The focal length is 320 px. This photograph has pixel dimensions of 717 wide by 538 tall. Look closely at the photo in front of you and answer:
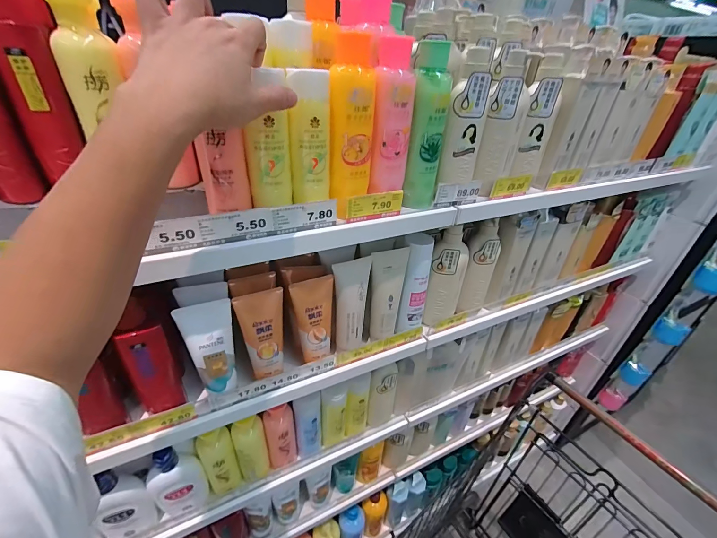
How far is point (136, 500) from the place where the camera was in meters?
0.58

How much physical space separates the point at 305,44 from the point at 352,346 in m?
0.48

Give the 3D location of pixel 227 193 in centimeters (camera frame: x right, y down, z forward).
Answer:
(-15.6, -9.0, 38.4)

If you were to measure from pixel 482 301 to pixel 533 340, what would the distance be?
1.268 ft

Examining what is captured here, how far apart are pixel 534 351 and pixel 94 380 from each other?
3.712ft

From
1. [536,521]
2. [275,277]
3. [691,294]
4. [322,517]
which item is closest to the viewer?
[275,277]

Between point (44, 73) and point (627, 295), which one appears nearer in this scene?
point (44, 73)

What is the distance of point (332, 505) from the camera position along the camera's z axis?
0.97 m

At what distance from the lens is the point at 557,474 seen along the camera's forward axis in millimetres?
775

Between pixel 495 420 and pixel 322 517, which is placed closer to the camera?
pixel 322 517

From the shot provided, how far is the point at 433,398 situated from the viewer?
2.935ft

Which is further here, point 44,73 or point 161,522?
point 161,522

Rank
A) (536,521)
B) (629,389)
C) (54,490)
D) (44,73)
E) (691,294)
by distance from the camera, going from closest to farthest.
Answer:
(54,490) → (44,73) → (536,521) → (691,294) → (629,389)

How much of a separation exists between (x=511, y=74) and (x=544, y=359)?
3.256ft

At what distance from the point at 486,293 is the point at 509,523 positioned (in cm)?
66.3

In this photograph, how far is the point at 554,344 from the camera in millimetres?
1112

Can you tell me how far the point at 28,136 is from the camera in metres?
0.34

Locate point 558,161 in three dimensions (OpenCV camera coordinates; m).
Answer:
(0.376, -0.202, 0.610)

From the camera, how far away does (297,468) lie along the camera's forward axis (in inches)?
29.82

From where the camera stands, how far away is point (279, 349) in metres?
0.55

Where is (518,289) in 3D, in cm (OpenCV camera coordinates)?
(39.5, 5.0, 80.2)

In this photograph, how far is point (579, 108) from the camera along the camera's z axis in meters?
0.56

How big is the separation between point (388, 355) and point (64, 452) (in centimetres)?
54.0
